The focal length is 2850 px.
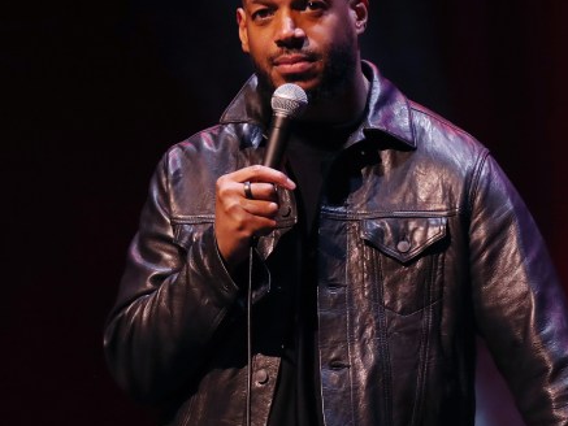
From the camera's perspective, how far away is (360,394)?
437cm

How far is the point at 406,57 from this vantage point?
7.18 meters

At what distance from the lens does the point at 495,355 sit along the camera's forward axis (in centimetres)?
468

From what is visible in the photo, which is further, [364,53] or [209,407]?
[364,53]

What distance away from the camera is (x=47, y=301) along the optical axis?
7.09 m

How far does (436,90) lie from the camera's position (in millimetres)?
7161

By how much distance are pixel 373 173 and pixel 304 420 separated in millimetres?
523

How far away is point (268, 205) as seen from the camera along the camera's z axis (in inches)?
159

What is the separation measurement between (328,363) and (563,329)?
0.42 meters

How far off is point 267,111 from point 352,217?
0.35m

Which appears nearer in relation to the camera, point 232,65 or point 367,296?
point 367,296

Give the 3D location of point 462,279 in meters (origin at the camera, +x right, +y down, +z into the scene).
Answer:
(0.29, 0.11, 4.65)

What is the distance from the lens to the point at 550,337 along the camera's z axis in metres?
4.54

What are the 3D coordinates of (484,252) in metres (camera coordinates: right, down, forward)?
(0.33, 0.07, 4.68)

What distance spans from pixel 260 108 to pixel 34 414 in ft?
7.42

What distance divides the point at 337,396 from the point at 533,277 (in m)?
0.45

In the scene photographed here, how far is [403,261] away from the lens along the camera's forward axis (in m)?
4.58

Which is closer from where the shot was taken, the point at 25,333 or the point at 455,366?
the point at 455,366

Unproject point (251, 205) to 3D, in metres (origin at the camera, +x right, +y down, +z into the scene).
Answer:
(-0.05, -0.01, 4.03)

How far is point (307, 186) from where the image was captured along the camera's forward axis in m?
4.75

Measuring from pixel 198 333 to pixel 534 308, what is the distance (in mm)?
596
